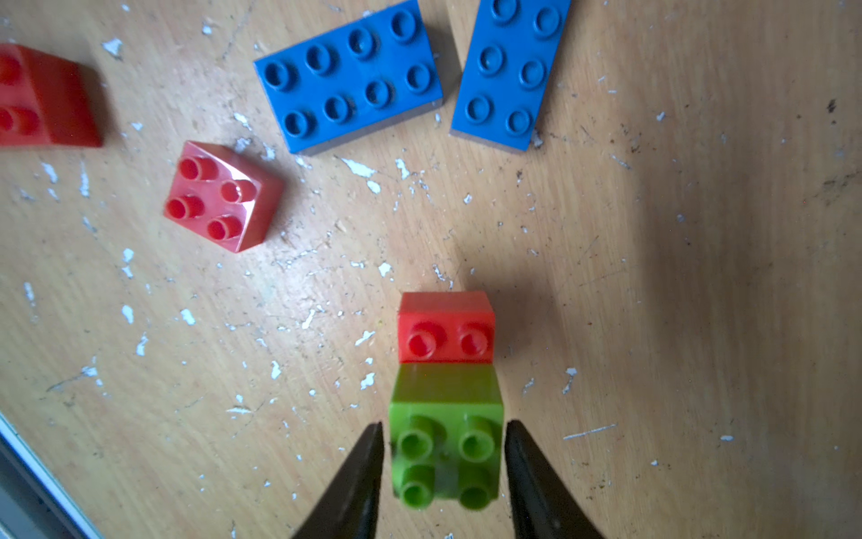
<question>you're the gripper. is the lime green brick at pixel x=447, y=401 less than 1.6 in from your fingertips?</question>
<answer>Yes</answer>
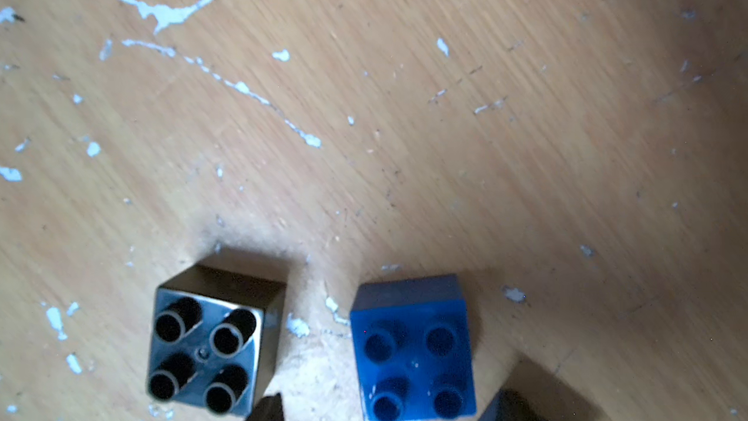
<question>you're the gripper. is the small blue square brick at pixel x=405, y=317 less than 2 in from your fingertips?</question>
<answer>Yes</answer>
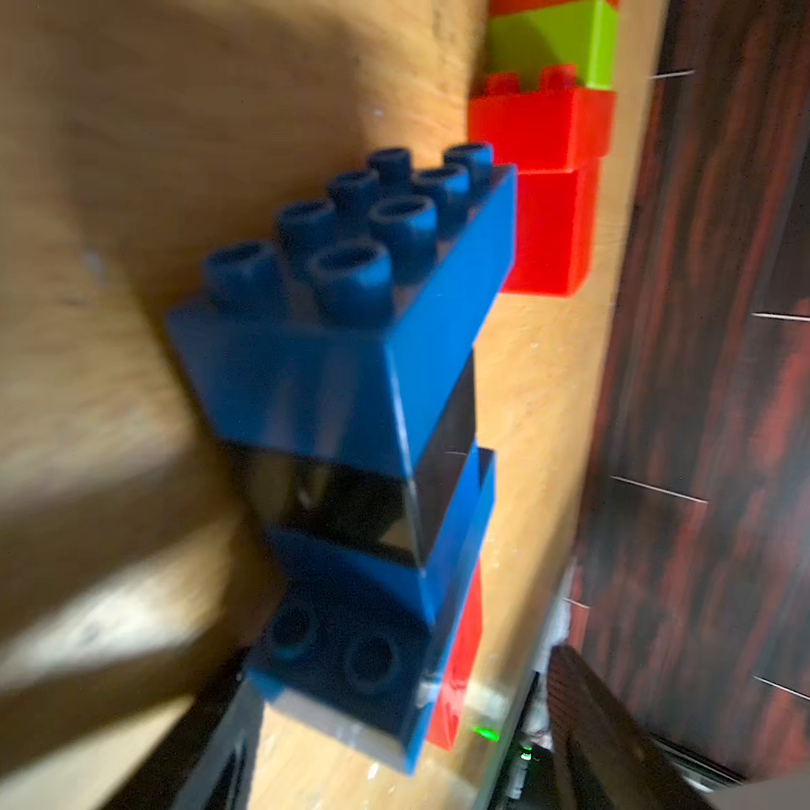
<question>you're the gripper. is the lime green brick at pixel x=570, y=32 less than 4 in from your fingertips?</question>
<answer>No</answer>
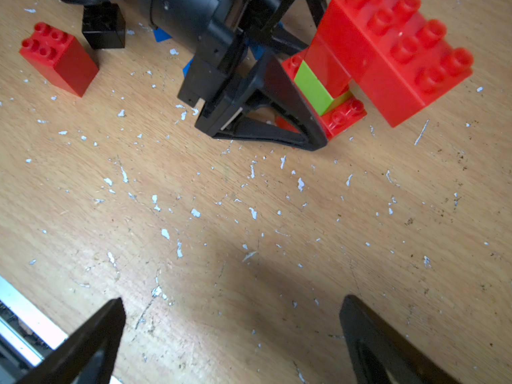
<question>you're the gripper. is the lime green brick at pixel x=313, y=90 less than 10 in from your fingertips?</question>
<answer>Yes</answer>
